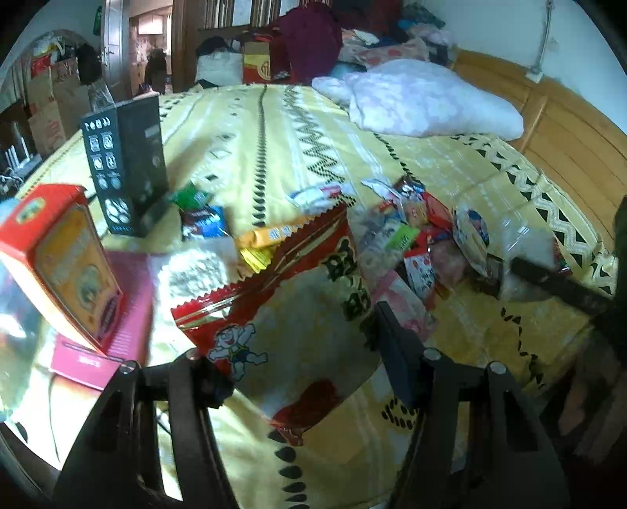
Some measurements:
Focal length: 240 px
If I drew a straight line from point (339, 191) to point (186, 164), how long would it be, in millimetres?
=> 315 mm
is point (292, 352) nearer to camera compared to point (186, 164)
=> yes
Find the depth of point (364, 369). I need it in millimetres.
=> 106 mm
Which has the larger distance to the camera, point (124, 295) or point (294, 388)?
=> point (124, 295)
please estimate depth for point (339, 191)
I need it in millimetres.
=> 417 mm
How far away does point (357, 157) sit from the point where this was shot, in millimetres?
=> 527 mm
